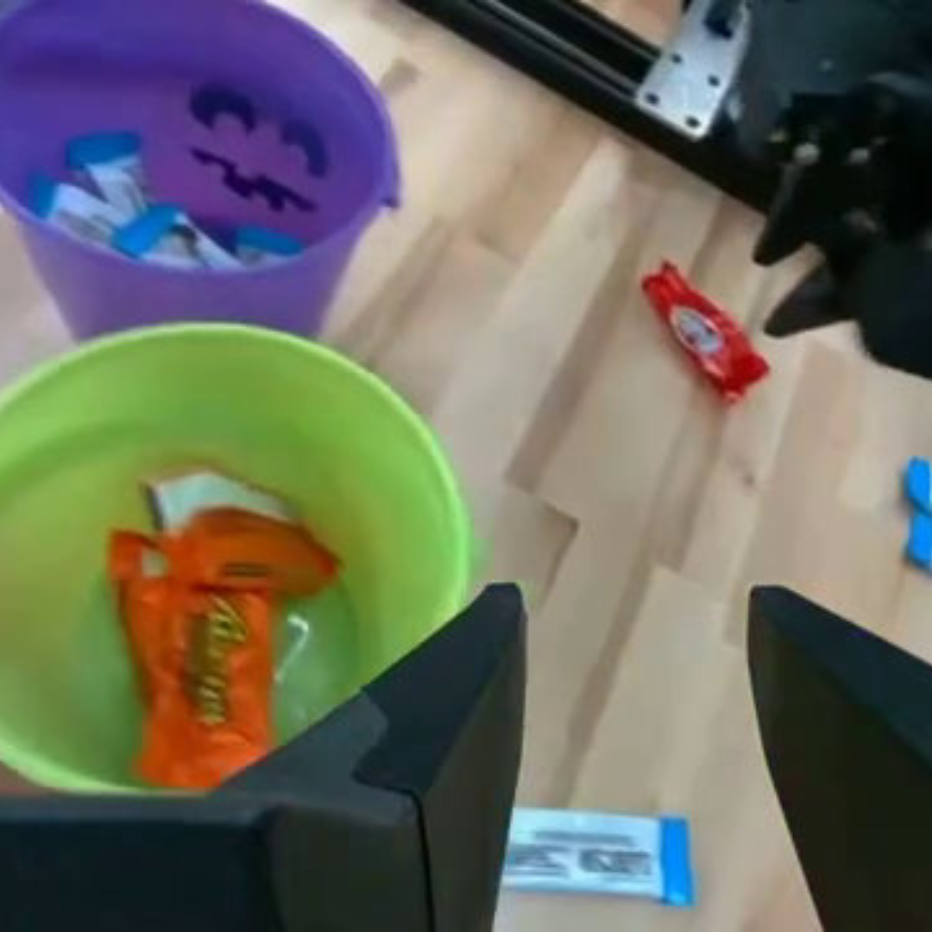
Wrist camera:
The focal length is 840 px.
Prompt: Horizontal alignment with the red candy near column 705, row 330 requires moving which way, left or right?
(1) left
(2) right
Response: (2) right

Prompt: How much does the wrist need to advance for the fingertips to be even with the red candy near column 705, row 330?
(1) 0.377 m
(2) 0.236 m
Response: (1) 0.377 m

